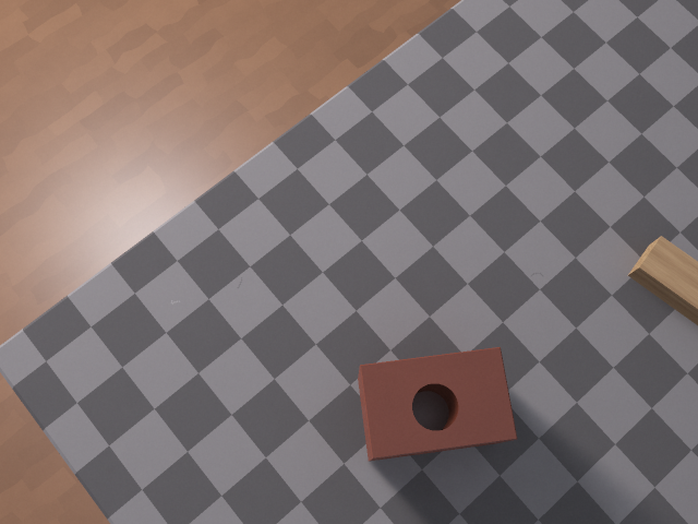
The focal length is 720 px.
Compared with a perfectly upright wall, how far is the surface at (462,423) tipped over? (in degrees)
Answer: 89 deg.
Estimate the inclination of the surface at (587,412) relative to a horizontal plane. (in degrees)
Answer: 0 deg.
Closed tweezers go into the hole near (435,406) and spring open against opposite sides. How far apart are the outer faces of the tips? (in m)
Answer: 0.021 metres.
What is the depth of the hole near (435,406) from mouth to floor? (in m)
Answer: 0.032 metres.
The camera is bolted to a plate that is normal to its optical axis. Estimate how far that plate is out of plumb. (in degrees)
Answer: 74 deg.
